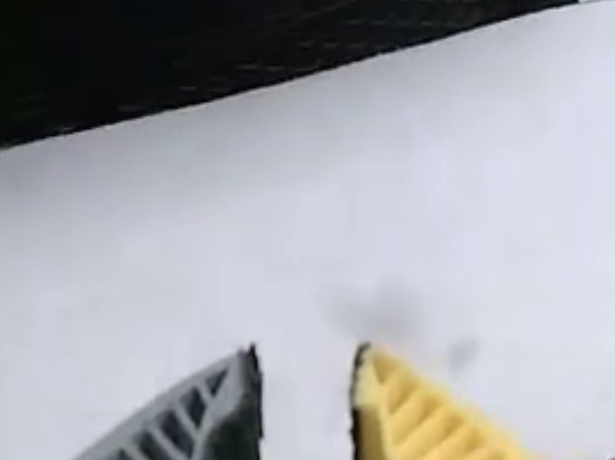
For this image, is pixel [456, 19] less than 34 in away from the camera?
Yep
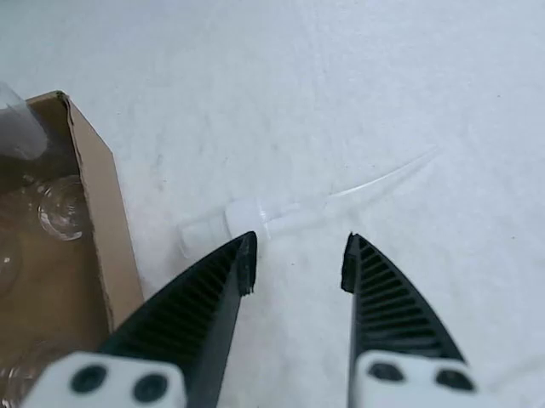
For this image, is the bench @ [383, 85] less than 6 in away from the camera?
Nope
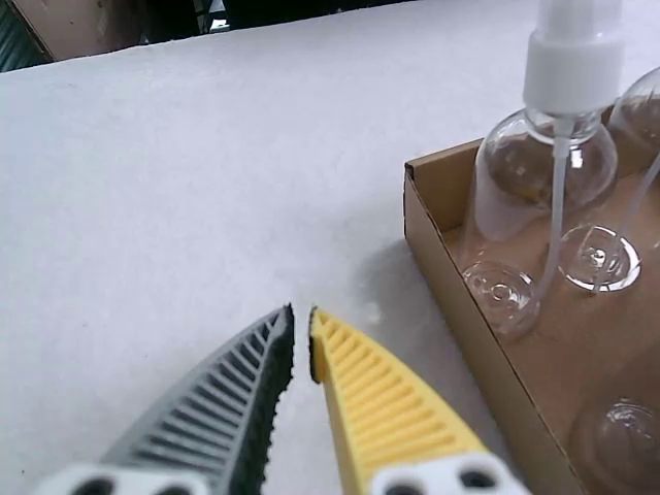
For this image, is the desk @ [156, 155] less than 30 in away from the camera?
Yep
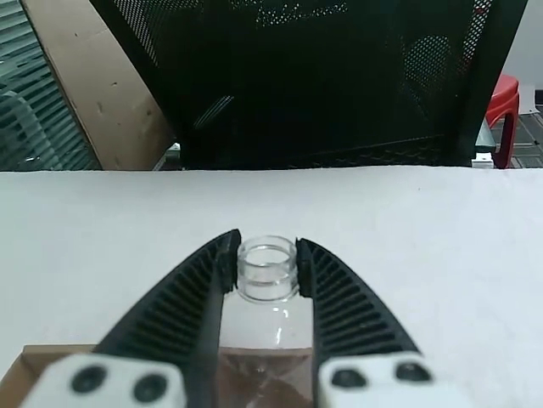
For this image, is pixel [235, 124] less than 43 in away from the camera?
Yep
